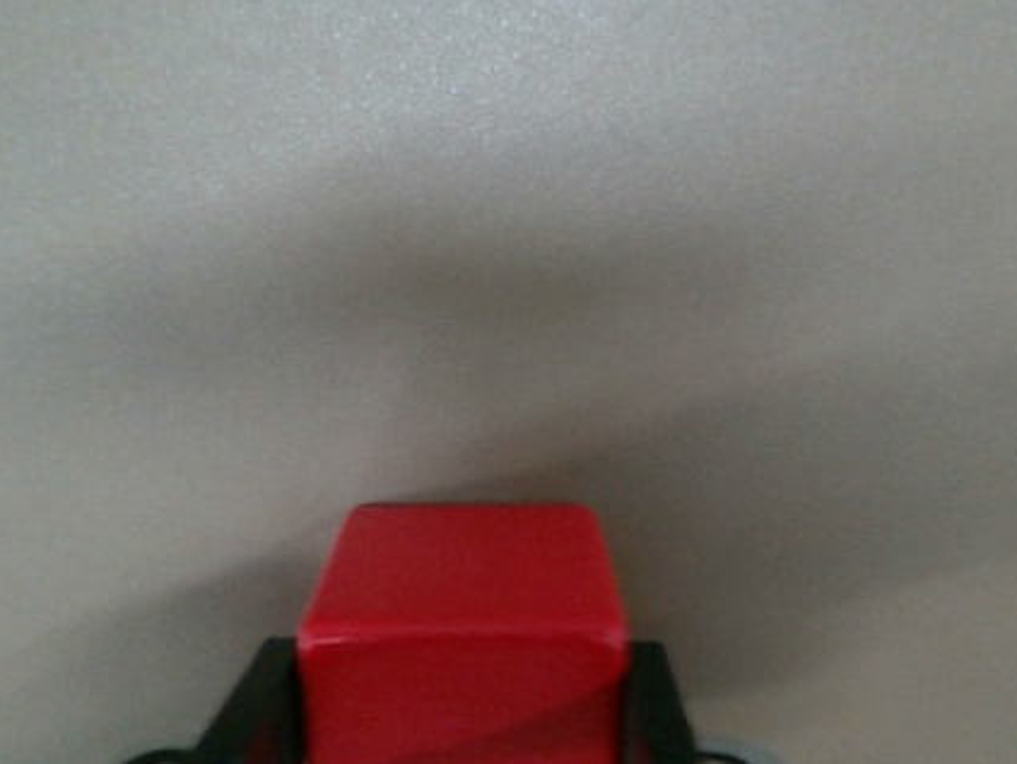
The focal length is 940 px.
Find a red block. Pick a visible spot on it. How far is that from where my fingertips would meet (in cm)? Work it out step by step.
Where the fingertips would meet: at (462, 689), depth ≈ 16.4 cm
Red block: at (461, 632), depth ≈ 13.9 cm
Forward = object depth − fingertip depth = 13.9 − 16.4 = -2.5 cm
Right of the fingertips ≈ 0.2 cm
Down from the fingertips ≈ -1.8 cm
Distance = √(forward² + right² + down²) = √((-2.5)² + 0.2² + (-1.8)²) = 3.1 cm
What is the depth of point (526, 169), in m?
0.170
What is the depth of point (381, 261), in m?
0.173
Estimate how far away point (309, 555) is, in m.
0.183
